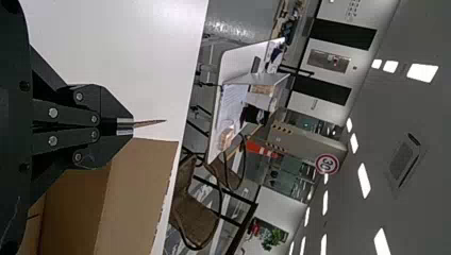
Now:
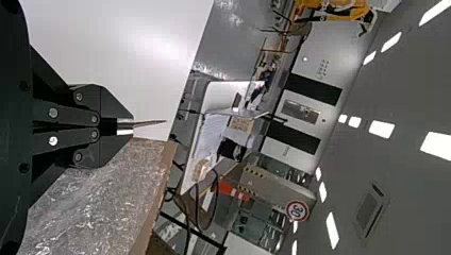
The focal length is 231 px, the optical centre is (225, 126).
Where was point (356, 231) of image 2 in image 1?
[389, 181]
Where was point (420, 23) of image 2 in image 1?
out of view
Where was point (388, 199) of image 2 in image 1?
[425, 149]
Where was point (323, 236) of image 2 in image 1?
[355, 186]
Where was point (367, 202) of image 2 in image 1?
[401, 152]
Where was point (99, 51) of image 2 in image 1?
[101, 59]
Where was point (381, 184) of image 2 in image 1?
[417, 132]
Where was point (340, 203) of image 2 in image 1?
[373, 154]
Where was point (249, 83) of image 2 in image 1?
[267, 43]
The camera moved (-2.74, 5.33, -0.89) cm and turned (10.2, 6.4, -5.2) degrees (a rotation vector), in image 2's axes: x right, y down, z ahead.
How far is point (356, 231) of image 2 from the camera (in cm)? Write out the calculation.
In image 1: (389, 181)
Lens distortion: small
With the camera's turn undone = (389, 181) rotated by (-10.2, -6.4, 5.2) degrees = (354, 235)
Disparity in y = 235 - 231 = 4 px, too small to triangulate
Estimated depth ≈ 381.3 cm
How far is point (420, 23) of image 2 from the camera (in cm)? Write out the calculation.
In image 1: out of view, so can't triangulate
Estimated depth ≈ 482.7 cm
